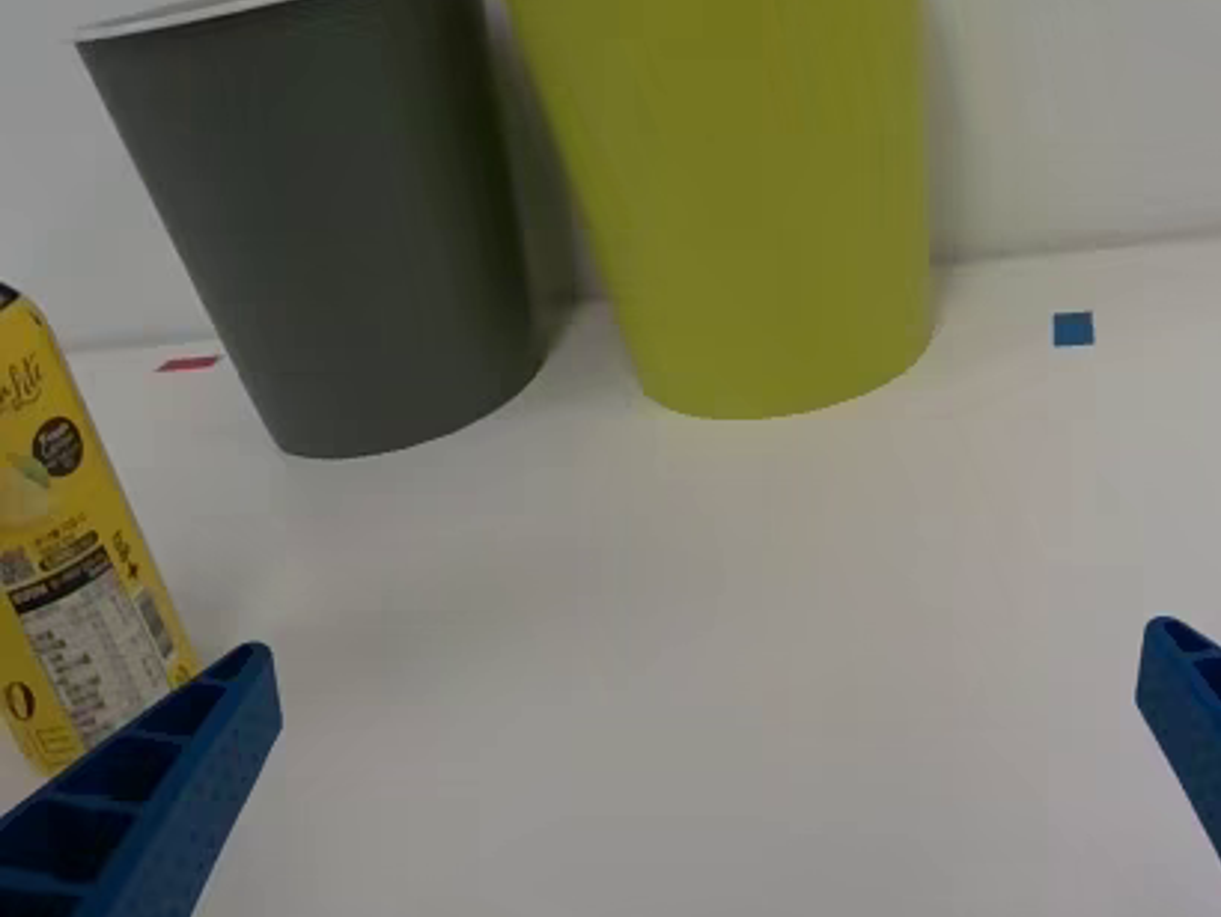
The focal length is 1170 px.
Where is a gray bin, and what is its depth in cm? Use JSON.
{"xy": [343, 195], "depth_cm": 53.9}
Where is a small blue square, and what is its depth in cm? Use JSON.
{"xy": [1064, 328], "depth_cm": 59.0}
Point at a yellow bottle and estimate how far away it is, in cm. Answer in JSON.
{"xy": [87, 626], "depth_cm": 38.2}
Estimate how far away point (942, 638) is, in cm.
39.3
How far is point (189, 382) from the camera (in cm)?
74.8
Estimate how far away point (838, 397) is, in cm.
56.1
